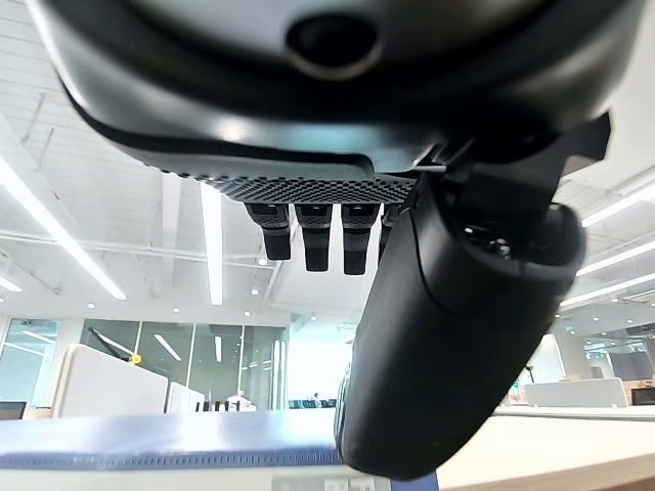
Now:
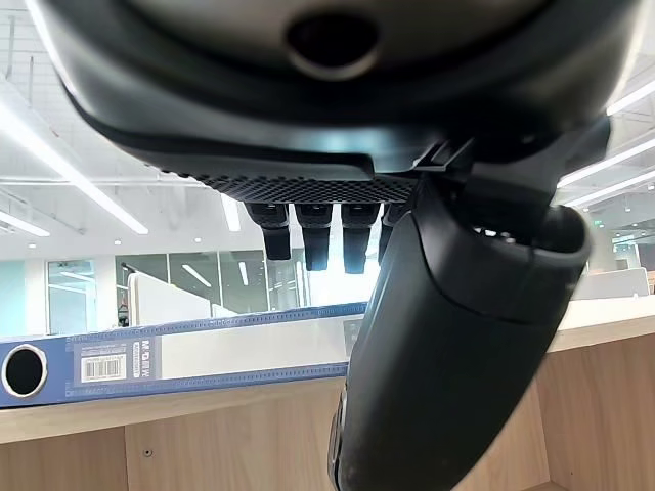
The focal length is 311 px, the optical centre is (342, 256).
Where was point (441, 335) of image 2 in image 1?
on the gripper
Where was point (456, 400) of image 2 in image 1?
on the gripper
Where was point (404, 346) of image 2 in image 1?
on the gripper
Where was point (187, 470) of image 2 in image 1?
out of view
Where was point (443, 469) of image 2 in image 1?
on the gripper
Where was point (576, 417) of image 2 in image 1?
out of view
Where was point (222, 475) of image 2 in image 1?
out of view
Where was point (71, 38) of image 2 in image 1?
on the gripper
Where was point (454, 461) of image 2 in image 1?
on the gripper
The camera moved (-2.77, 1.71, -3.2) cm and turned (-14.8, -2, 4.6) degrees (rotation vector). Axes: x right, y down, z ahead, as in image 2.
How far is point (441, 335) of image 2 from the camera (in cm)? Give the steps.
Match in image 1: it moves with the camera, so can't triangulate
Depth ≈ 5.3 cm
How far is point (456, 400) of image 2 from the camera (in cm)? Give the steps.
Match in image 1: it moves with the camera, so can't triangulate
Depth ≈ 5.8 cm
